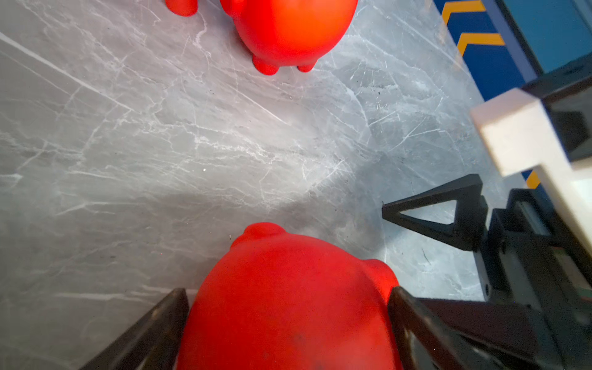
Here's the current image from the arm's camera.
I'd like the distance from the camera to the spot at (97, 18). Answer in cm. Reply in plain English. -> The spot at (97, 18) is at a depth of 15.9 centimetres.
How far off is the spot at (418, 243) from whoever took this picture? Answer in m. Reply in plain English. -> From the lens, the spot at (418, 243) is about 0.243 metres away.
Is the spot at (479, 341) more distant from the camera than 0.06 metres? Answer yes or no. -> Yes
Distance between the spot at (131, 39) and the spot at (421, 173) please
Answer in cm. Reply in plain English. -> The distance separating the spot at (131, 39) and the spot at (421, 173) is roughly 34.0 centimetres.
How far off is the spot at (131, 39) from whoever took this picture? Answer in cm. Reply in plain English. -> Seen from the camera, the spot at (131, 39) lies at a depth of 16.5 centimetres.
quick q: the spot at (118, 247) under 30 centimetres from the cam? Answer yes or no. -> Yes
